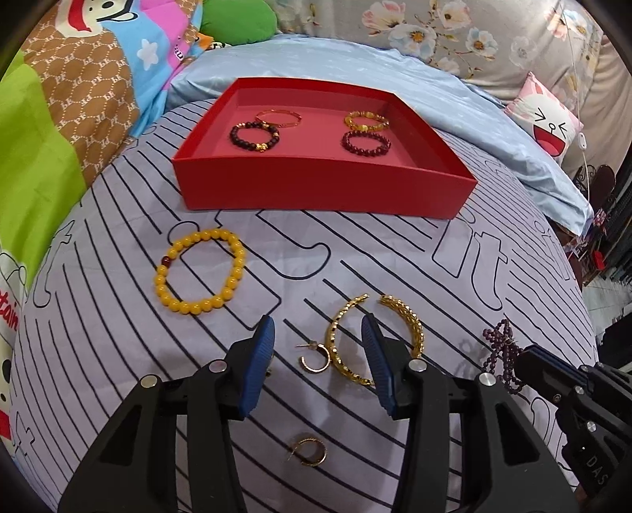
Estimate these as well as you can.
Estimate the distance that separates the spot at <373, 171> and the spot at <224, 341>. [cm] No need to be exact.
approximately 14 cm

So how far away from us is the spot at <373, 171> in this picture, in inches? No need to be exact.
approximately 6 in

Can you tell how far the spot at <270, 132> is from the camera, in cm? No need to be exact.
approximately 26 cm

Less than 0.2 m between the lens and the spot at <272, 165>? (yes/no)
yes

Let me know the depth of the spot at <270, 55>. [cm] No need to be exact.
approximately 45 cm

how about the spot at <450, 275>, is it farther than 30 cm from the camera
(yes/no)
no

